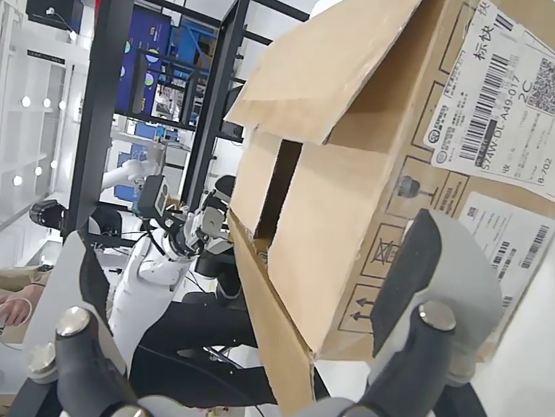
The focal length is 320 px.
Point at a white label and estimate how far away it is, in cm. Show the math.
Pixel: (515, 114)
Edges: (489, 178), (544, 44)
Apparent size = sqrt((544 - 489)**2 + (178 - 44)**2) = 145 px
Physical size ~ 8.0 cm
Depth = focal length * physical size / apparent size = 320 * 8.0 / 145 = 17.7 cm
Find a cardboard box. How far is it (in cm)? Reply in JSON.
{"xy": [415, 95], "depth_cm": 15.6}
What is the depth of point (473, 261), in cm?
7.7
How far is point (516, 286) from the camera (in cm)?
22.4
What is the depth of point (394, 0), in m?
0.163
